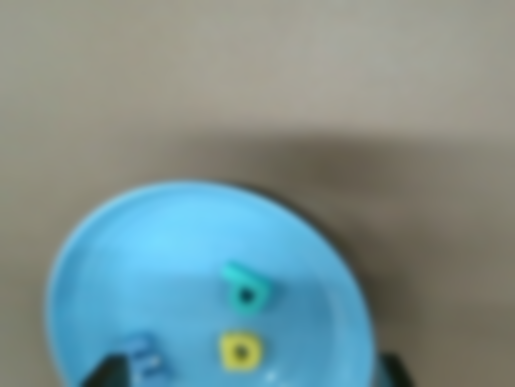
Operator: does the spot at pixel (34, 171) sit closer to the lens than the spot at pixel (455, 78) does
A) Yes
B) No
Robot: B)
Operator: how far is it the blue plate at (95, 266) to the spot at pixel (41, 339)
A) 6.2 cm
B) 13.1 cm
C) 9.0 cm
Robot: C)
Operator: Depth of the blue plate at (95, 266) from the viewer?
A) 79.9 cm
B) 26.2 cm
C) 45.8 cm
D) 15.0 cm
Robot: B)
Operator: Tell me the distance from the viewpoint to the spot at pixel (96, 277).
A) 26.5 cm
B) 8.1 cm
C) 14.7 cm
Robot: A)
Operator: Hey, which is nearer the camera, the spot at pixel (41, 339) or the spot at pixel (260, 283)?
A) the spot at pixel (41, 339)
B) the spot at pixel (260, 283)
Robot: B)
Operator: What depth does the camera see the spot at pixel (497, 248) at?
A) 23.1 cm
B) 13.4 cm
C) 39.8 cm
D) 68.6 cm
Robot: A)
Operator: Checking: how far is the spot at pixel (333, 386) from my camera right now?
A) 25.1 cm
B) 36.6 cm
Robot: A)
